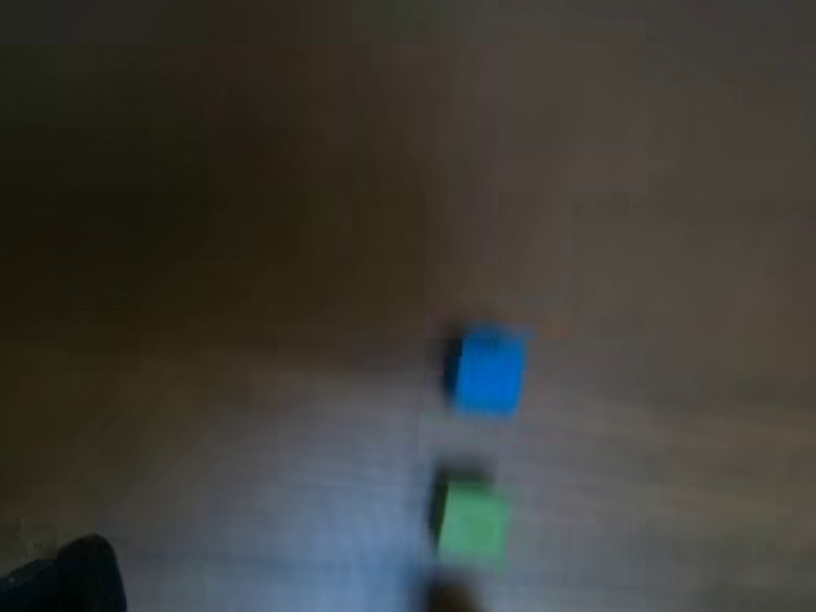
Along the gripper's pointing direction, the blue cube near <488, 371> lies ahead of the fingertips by 19.7 cm.
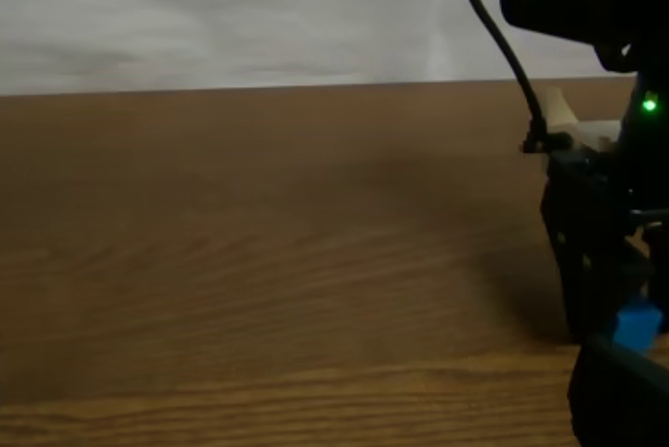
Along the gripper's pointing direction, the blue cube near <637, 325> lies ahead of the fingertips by 17.7 cm.
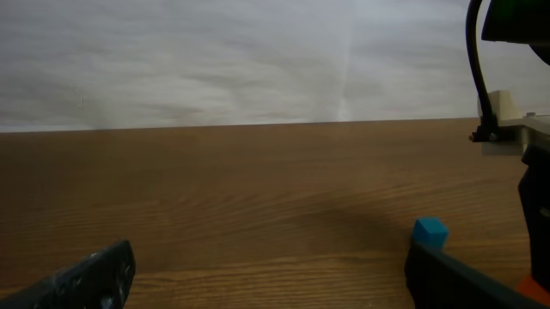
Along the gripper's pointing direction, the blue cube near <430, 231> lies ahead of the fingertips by 18.8 cm.
